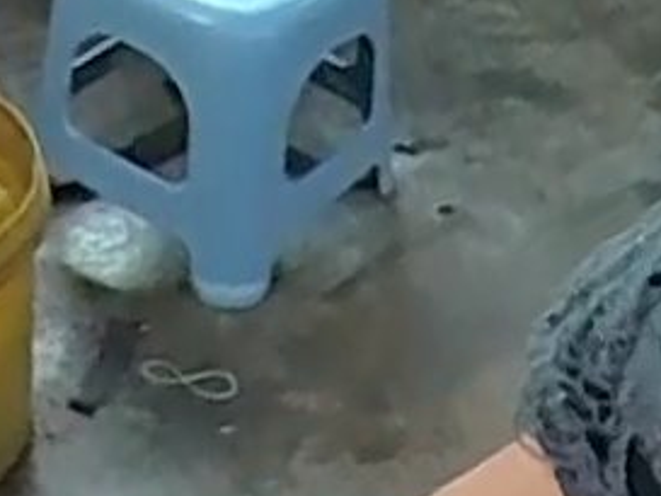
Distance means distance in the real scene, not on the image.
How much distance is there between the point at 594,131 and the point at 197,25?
62.0 centimetres

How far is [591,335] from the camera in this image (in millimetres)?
324

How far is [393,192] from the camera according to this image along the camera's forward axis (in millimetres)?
1662

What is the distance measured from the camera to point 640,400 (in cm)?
30.4

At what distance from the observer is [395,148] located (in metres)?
1.689

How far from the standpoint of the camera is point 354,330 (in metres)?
1.509

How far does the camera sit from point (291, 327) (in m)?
1.511

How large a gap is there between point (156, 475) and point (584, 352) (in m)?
1.064

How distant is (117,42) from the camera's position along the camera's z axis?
154.0 cm

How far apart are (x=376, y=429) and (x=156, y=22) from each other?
45.0 cm

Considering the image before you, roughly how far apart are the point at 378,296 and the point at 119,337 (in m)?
0.262

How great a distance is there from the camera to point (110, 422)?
1.392 meters

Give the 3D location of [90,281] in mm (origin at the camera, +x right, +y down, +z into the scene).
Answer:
(-239, 34, 1536)

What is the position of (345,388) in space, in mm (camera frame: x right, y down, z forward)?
(13, 132, 1454)

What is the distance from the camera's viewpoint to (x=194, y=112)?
1.462 metres

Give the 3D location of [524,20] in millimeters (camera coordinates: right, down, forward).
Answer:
(249, -294, 2034)

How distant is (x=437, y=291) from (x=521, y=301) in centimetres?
9.3

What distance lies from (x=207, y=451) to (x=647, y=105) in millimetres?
796
